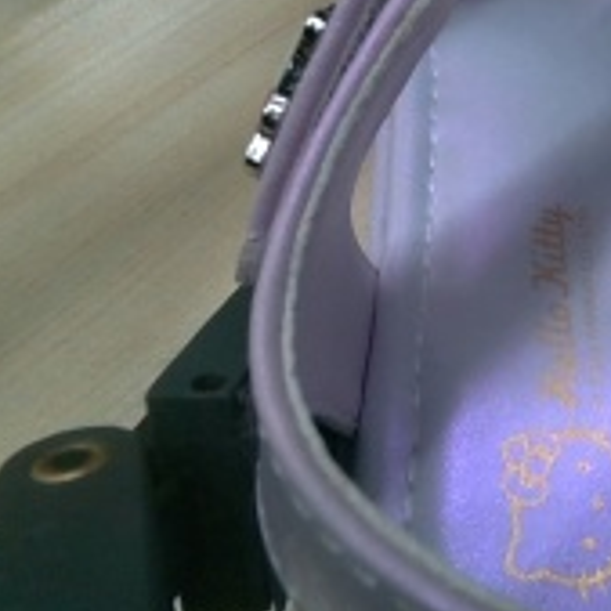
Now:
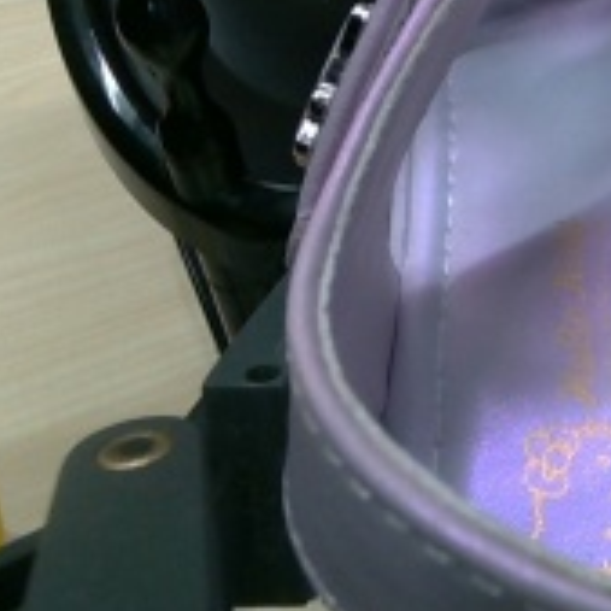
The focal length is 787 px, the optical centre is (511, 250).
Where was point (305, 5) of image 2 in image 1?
out of view
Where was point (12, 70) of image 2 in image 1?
out of view
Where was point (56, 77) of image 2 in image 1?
out of view
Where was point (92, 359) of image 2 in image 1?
out of view
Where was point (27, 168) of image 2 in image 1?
out of view
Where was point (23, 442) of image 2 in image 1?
out of view
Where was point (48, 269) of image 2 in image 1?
out of view
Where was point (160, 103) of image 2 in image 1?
out of view
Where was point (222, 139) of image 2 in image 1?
out of view
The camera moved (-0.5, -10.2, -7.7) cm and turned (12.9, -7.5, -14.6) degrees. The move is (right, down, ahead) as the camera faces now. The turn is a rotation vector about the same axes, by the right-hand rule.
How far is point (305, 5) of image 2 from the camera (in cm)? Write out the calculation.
Match in image 1: out of view, so can't triangulate
Depth by eye ≈ 21.0 cm
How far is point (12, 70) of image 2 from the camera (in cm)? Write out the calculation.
Match in image 1: out of view, so can't triangulate
Depth by eye ≈ 37.5 cm
